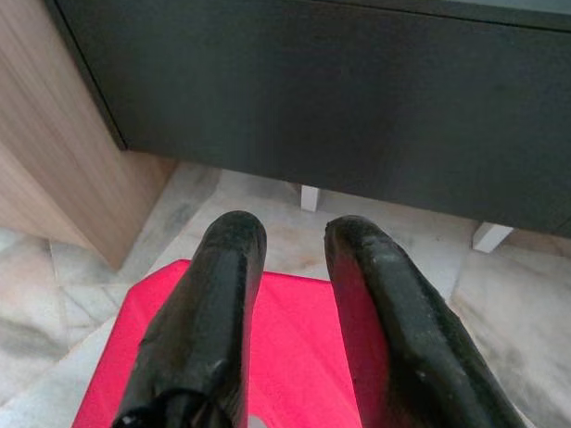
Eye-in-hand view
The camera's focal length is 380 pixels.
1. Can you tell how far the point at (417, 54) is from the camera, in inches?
16.2
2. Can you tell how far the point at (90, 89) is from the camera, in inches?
23.4
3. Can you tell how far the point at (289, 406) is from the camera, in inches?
10.6
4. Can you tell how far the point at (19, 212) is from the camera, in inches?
26.1
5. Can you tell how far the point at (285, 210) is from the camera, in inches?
35.5
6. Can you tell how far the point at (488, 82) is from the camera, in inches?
16.4
